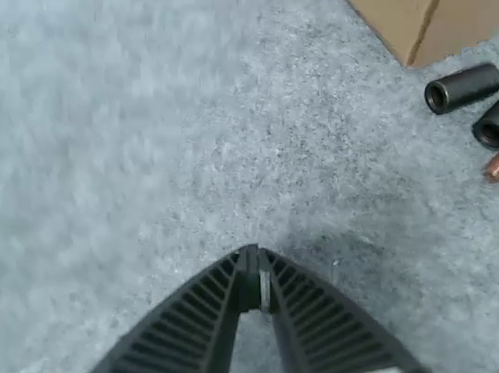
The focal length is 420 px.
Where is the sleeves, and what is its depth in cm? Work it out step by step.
Pixel: (462, 88)
Edge pixels: (457, 72), (469, 104)
Size in pixels = sqrt((469 - 457)**2 + (104 - 72)**2) = 34 px
Actual size ~ 1.7 cm
Distance from the camera = focal length * actual size / size in pixels = 420 * 1.7 / 34 = 21.0 cm
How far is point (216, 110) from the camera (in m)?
0.217
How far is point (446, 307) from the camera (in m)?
0.176
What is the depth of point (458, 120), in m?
0.220
